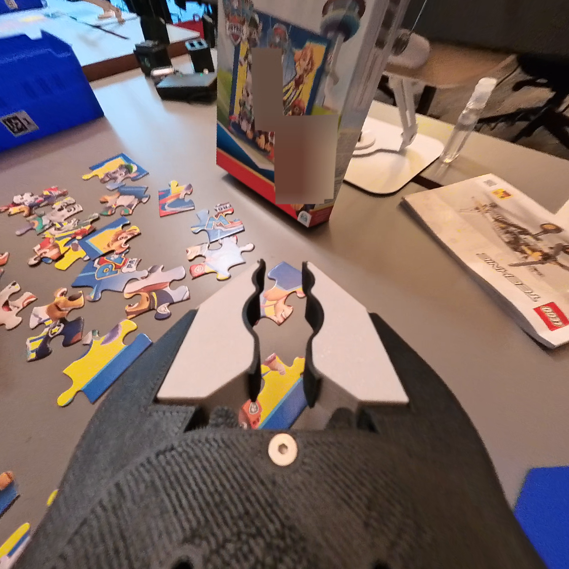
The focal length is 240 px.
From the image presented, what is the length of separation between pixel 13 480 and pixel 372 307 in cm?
28.9

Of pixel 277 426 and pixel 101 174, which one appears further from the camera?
pixel 101 174

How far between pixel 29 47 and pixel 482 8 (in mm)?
793

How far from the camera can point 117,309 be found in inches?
9.07

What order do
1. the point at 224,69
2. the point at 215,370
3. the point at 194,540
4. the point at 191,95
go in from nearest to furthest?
the point at 194,540, the point at 215,370, the point at 224,69, the point at 191,95

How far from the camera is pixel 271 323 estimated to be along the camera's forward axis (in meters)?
0.214

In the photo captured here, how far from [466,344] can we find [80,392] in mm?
311

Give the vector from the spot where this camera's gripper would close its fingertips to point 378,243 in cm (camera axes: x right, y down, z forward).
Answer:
(10.2, -3.0, 10.6)

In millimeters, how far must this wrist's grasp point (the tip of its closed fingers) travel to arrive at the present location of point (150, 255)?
190

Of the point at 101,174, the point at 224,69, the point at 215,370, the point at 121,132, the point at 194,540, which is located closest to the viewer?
the point at 194,540

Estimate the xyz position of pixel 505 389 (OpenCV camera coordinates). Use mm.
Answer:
(160, 77, 173)

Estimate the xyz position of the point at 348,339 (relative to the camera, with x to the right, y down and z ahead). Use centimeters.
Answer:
(2.2, 1.9, 8.1)

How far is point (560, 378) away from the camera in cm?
17.5

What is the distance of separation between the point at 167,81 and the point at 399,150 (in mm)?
500

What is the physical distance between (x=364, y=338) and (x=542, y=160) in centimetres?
44.4

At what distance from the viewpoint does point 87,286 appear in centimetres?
24.7

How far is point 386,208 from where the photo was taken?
28.9 centimetres

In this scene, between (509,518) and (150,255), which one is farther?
(150,255)

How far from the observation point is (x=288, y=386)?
0.601ft

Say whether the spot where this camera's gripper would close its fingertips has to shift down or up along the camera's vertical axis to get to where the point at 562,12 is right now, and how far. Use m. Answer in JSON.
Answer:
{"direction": "up", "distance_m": 0.141}

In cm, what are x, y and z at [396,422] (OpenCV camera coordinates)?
(2.7, 3.4, 5.8)

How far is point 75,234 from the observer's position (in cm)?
29.0

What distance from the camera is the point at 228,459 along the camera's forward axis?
0.158 ft

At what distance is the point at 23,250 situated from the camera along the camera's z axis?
28.3 cm

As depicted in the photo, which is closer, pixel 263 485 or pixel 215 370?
pixel 263 485

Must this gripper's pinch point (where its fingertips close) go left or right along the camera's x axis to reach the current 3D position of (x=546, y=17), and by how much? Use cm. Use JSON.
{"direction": "right", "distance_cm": 15.4}

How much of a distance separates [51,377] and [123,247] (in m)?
0.141
